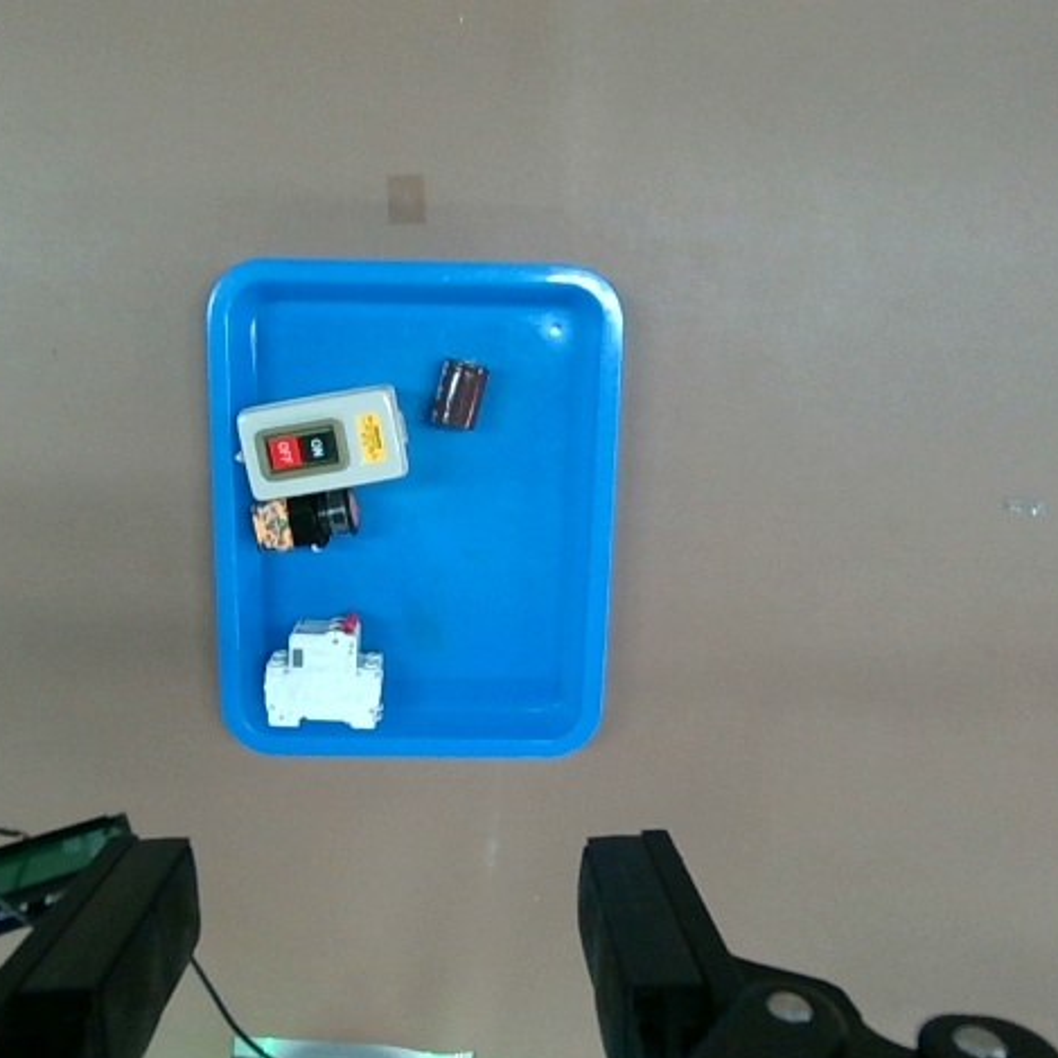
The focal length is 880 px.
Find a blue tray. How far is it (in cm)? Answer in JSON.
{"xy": [474, 569], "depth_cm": 61.4}
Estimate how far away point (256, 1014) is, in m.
0.692
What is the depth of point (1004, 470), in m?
0.605
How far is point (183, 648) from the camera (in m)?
0.625
